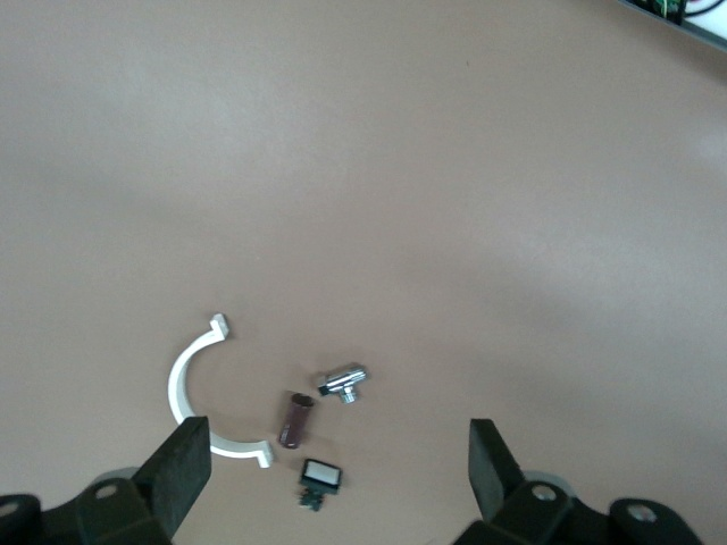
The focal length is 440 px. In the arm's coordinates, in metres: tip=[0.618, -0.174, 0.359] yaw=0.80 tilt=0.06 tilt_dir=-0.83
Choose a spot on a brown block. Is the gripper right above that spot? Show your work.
Brown block: pixel (297, 420)
Going straight down, the gripper lands at: (359, 284)
Gap right in the picture ≈ -0.079 m
Gap up in the picture ≈ -0.164 m
Picture right, in the arm's axes = (cos(yaw), sin(yaw)) = (cos(0.80), sin(0.80)) = (0.697, 0.717)
Picture up, in the arm's axes = (-sin(yaw), cos(yaw)) = (-0.717, 0.697)
Move = gap right × picture right + gap up × picture up = -0.079 × (0.697, 0.717) + (-0.164) × (-0.717, 0.697) = (0.063, -0.171) m
Goal = tip + move = (0.618, -0.174) + (0.063, -0.171) = (0.681, -0.345) m
Length of the move = √(0.063² + (-0.171)²) = 0.182 m
Lined up (within 0.02 m)? 0.182 ≥ 0.02, so no
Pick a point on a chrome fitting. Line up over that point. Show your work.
Chrome fitting: pixel (342, 383)
Going straight down, the gripper lands at: (359, 284)
Gap right in the picture ≈ -0.023 m
Gap up in the picture ≈ -0.117 m
Picture right, in the arm's axes = (cos(yaw), sin(yaw)) = (cos(0.80), sin(0.80)) = (0.697, 0.717)
Picture up, in the arm's axes = (-sin(yaw), cos(yaw)) = (-0.717, 0.697)
Move = gap right × picture right + gap up × picture up = -0.023 × (0.697, 0.717) + (-0.117) × (-0.717, 0.697) = (0.068, -0.098) m
Goal = tip + move = (0.618, -0.174) + (0.068, -0.098) = (0.686, -0.272) m
Length of the move = √(0.068² + (-0.098)²) = 0.119 m
Lined up already (within 0.02 m)? 0.119 ≥ 0.02, so no
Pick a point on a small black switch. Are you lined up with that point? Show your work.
Small black switch: pixel (320, 480)
Going straight down, the gripper lands at: (359, 284)
Gap right in the picture ≈ -0.053 m
Gap up in the picture ≈ -0.242 m
Picture right, in the arm's axes = (cos(yaw), sin(yaw)) = (cos(0.80), sin(0.80)) = (0.697, 0.717)
Picture up, in the arm's axes = (-sin(yaw), cos(yaw)) = (-0.717, 0.697)
Move = gap right × picture right + gap up × picture up = -0.053 × (0.697, 0.717) + (-0.242) × (-0.717, 0.697) = (0.137, -0.207) m
Goal = tip + move = (0.618, -0.174) + (0.137, -0.207) = (0.755, -0.381) m
Length of the move = √(0.137² + (-0.207)²) = 0.248 m
Lined up (within 0.02 m)? 0.248 ≥ 0.02, so no
